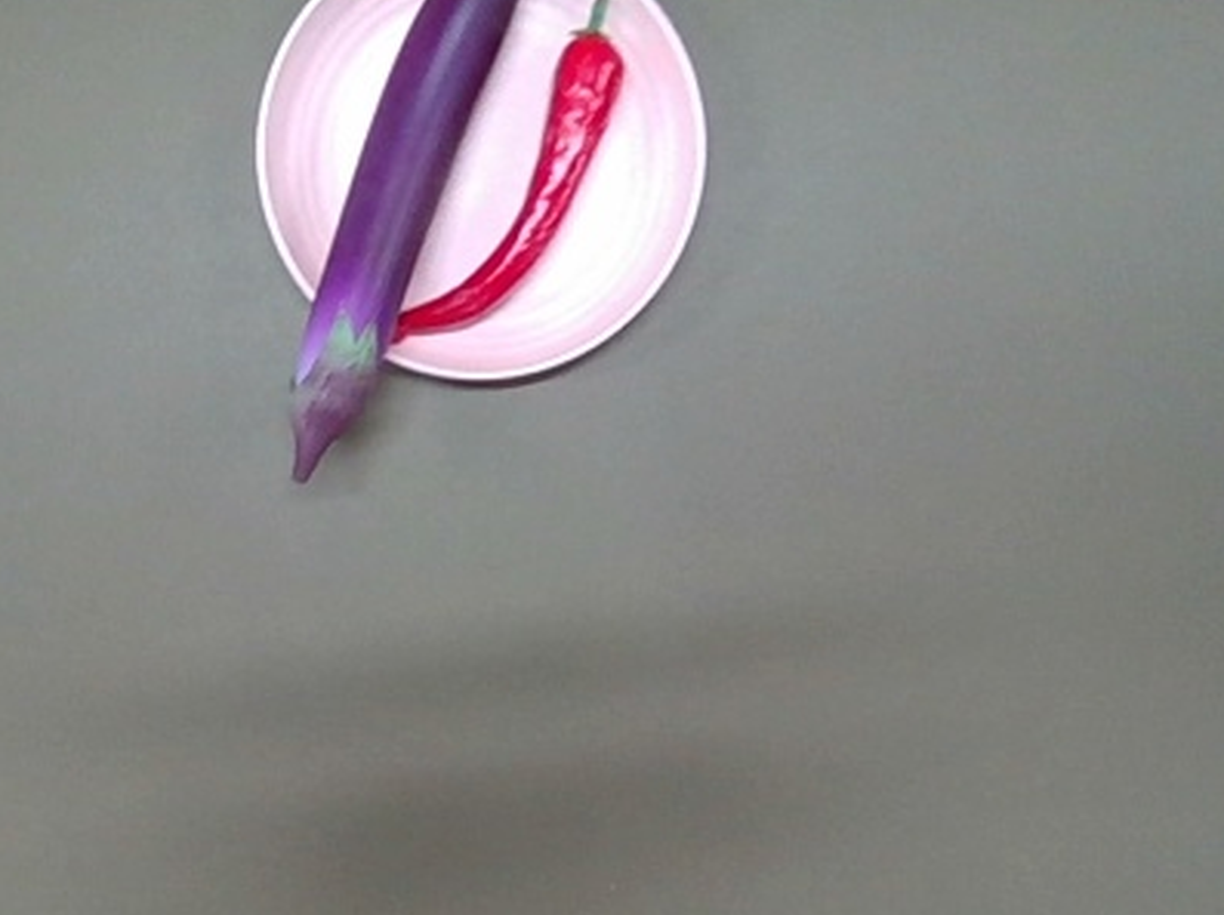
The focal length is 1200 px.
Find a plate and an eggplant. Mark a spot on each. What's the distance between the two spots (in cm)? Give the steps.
Plate: at (608, 260), depth ≈ 54.7 cm
Eggplant: at (457, 29), depth ≈ 50.4 cm
Offset in the image plane ≈ 11.1 cm
Depth offset = 54.7 − 50.4 = 4.3 cm
Distance = √(offset in the image plane² + depth offset²) = √(11.1² + 4.3²) = 11.9 cm
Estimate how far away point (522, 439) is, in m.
0.564
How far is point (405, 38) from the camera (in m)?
0.515
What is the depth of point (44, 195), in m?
0.556
